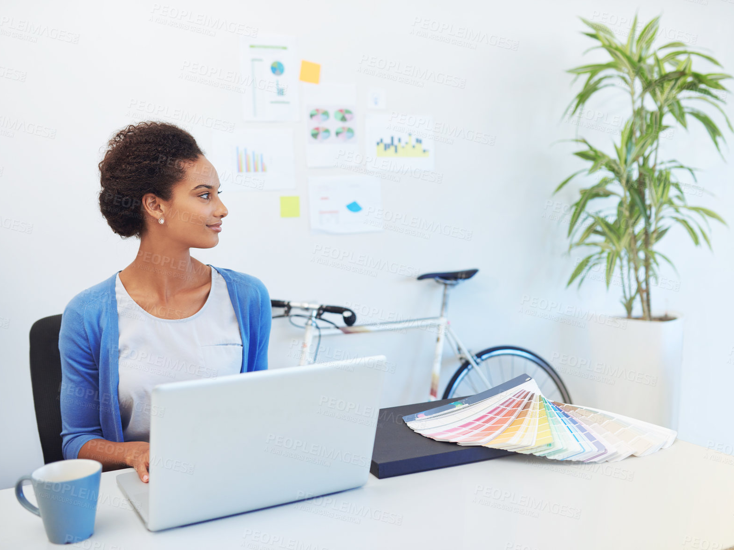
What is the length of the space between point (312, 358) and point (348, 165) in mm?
824

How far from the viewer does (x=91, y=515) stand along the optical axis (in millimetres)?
818

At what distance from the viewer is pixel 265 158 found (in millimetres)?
2488

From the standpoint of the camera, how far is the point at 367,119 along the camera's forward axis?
2649mm

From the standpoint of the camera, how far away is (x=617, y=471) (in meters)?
1.06

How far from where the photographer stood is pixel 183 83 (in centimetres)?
234

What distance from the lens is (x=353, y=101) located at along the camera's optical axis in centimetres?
262

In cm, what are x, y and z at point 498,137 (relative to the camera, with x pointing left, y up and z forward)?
(-61, 65, 291)

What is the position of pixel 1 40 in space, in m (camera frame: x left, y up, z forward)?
(1.25, 0.80, 2.10)

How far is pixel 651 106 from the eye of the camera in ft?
10.6

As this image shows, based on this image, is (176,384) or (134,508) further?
(134,508)

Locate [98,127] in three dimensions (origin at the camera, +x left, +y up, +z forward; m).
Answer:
(0.98, 0.54, 2.24)

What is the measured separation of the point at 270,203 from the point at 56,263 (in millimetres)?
826

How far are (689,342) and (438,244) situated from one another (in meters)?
1.61

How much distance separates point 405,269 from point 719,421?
2043 mm

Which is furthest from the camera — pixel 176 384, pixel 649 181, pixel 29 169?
pixel 649 181

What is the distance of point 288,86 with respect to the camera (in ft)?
8.22

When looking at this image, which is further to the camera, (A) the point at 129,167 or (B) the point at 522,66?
(B) the point at 522,66

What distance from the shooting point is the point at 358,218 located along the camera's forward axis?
2.67 m

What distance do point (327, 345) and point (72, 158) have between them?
122cm

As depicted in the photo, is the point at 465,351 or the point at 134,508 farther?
the point at 465,351

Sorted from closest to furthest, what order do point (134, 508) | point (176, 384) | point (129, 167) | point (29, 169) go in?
point (176, 384) → point (134, 508) → point (129, 167) → point (29, 169)

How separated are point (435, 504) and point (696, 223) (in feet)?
7.74
